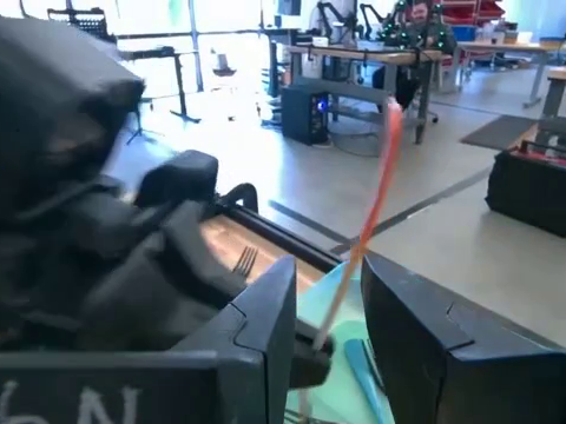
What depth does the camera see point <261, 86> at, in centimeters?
453.8 centimeters

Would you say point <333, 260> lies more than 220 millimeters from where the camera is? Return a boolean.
True

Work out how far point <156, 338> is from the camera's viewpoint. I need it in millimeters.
118 millimeters

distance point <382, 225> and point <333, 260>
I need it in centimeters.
187.7 centimeters

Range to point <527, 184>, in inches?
84.1 inches

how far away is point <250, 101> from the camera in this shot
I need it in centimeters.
452.1 centimeters

